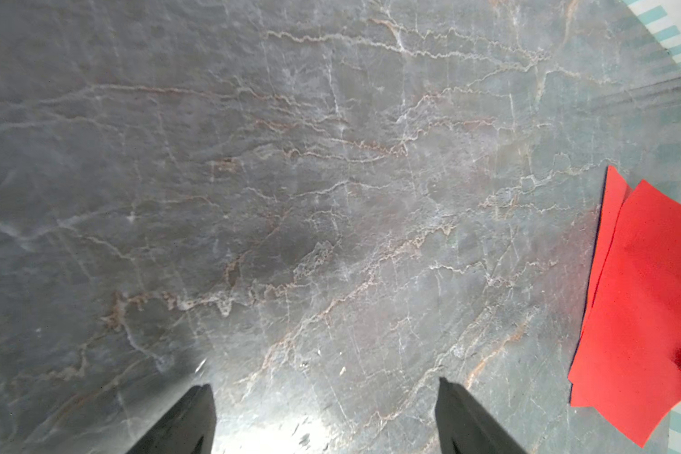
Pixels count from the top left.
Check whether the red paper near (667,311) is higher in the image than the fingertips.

Yes.

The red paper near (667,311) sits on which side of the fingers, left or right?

Hmm, right.

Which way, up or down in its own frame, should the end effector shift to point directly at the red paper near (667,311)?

The gripper should go down.

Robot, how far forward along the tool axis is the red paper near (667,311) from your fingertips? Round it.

About 15 cm along the axis.

